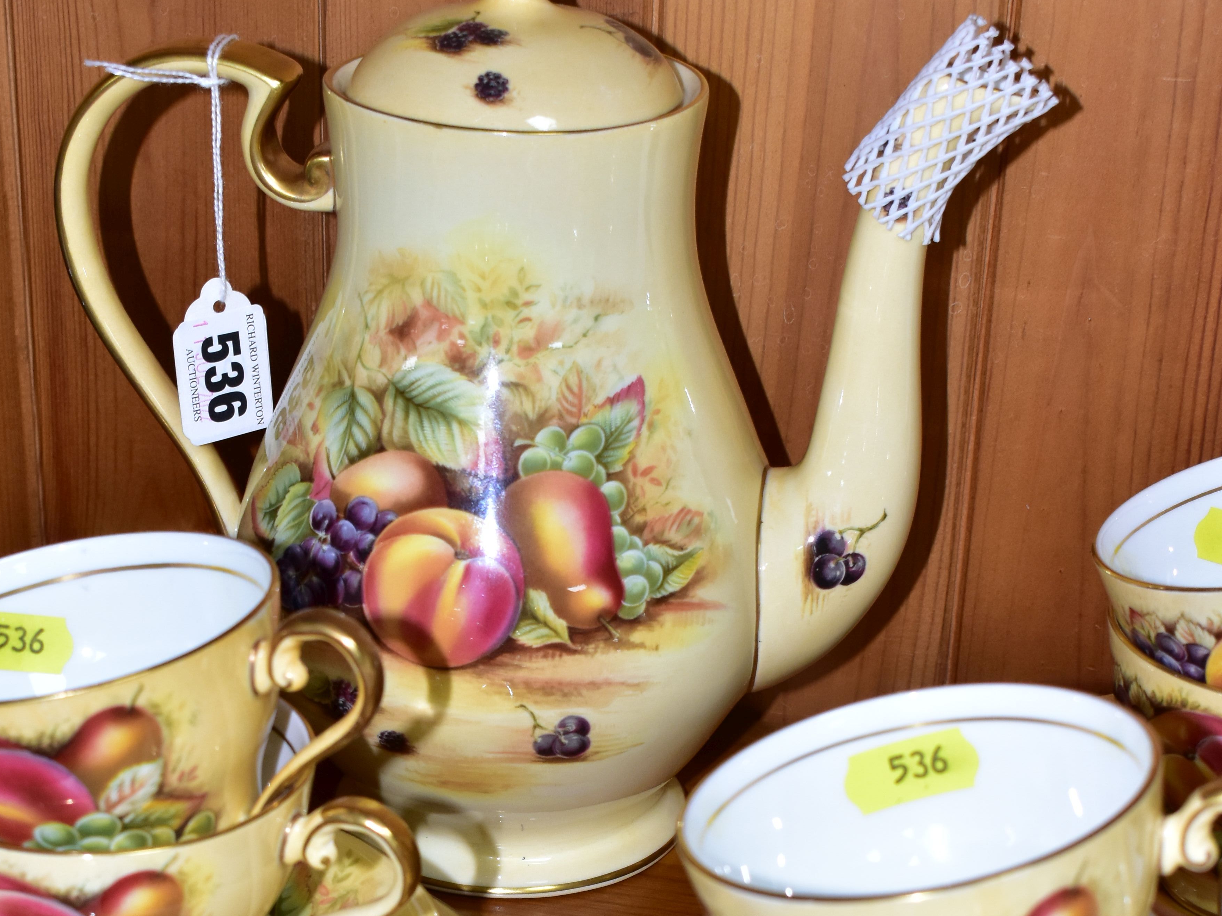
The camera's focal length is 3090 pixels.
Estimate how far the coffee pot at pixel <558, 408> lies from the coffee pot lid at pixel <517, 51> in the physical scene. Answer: 7.8 cm.
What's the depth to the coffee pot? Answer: 68.0 cm.
